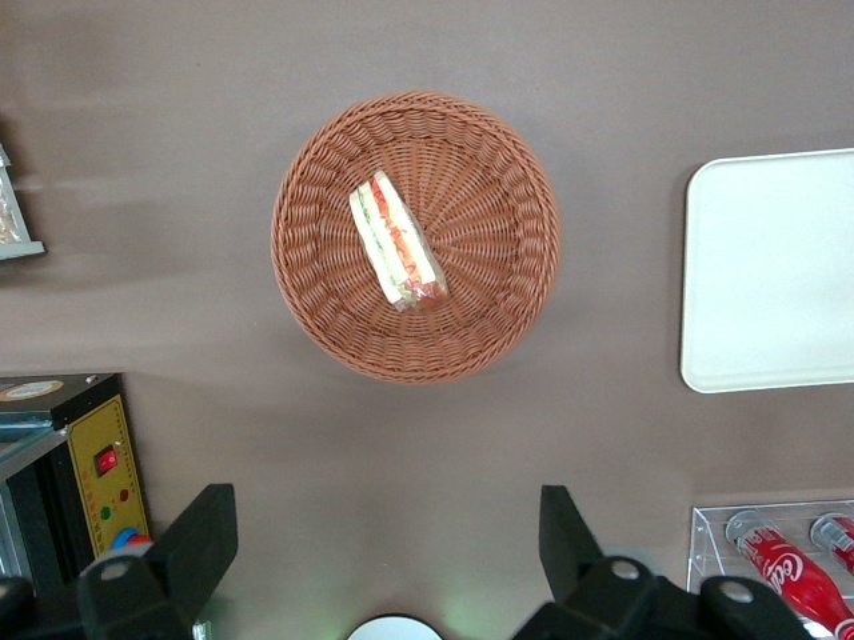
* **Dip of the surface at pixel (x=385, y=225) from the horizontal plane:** 43°
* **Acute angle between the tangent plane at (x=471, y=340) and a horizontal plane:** 52°
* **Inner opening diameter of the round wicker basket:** 27.3 centimeters
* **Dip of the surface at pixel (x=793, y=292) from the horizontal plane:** 0°
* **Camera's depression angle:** 77°
